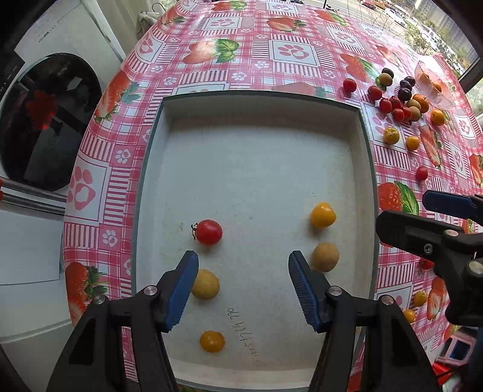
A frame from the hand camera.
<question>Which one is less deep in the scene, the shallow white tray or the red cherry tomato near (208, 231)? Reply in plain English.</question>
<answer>The red cherry tomato, by the look of it.</answer>
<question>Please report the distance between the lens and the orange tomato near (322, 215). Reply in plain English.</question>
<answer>Its depth is about 14.7 centimeters.</answer>
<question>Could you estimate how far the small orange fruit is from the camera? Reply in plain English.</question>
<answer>Depth: 13.2 centimeters.</answer>
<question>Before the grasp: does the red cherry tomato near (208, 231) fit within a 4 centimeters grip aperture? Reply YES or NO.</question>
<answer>YES</answer>
